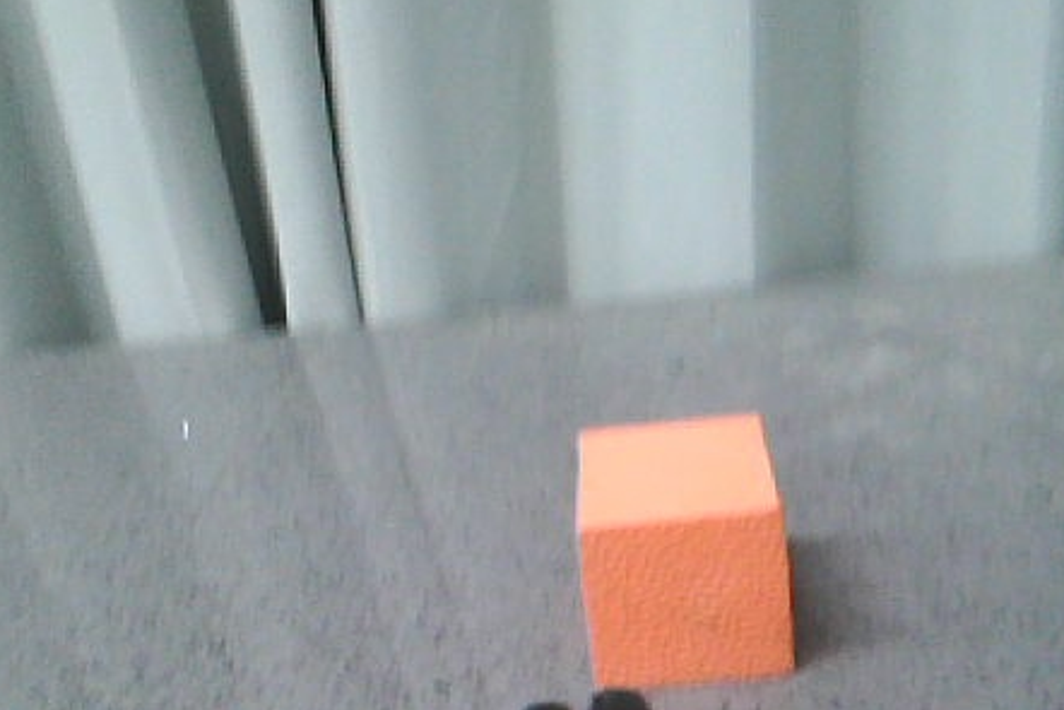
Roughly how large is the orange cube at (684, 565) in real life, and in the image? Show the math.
True span ≈ 8.2 cm
Edges: (672, 423), (694, 682)
Span in the image = √((694 − 672)² + (682 − 423)²) = 260 px
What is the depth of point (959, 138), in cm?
64.6
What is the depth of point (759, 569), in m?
0.338
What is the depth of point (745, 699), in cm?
35.1
